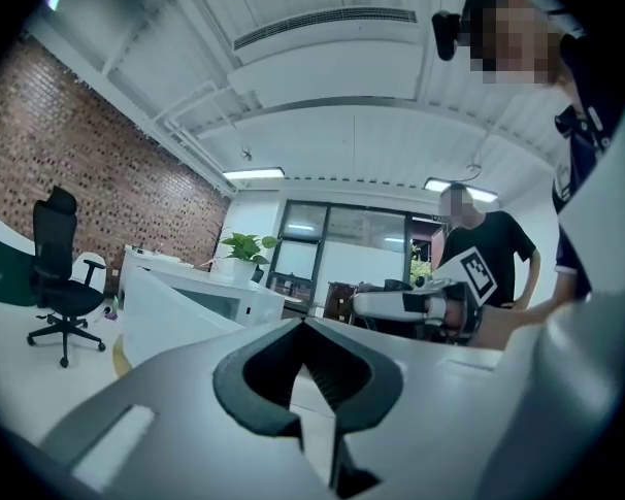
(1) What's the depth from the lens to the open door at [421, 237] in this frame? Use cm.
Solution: It's 292.9 cm away.
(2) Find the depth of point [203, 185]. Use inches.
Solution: 104.7 in, roughly.
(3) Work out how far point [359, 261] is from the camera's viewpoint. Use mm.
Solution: Close to 2938 mm.
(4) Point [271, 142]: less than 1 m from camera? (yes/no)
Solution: no
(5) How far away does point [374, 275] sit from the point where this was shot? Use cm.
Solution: Somewhere near 281.7 cm.
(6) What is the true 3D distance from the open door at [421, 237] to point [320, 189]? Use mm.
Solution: The distance is about 2351 mm.
